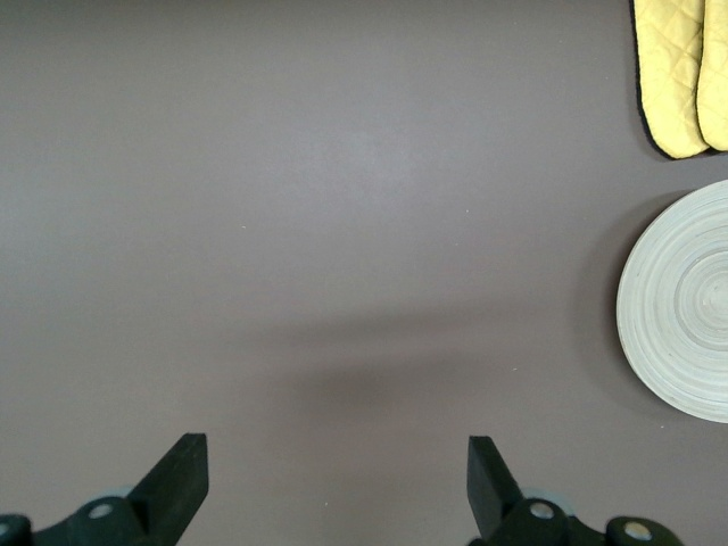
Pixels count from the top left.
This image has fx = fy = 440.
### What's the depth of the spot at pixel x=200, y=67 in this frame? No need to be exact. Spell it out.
fifty-three centimetres

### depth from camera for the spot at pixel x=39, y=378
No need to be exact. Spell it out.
fifty-eight centimetres

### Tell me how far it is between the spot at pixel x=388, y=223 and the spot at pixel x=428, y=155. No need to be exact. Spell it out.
ten centimetres

